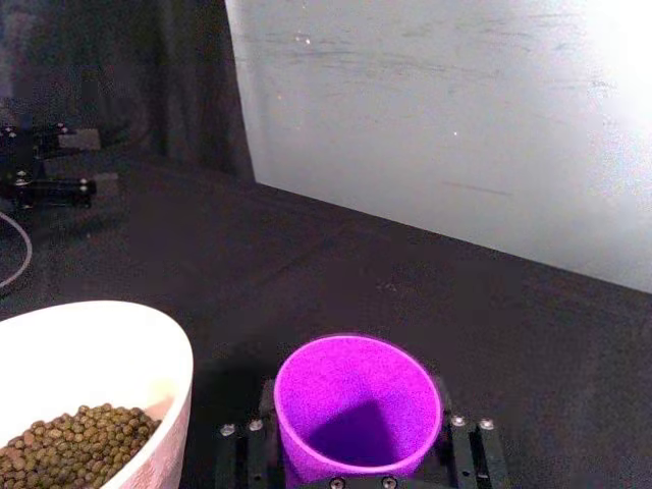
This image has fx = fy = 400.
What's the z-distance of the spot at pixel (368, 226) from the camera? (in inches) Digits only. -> 18.0
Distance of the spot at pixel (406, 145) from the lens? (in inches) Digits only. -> 29.3
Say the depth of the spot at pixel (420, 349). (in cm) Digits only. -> 29.6
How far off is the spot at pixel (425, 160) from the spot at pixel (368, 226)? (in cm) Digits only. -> 33.5
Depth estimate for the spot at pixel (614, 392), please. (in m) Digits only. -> 0.258
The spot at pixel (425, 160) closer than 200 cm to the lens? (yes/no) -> Yes.
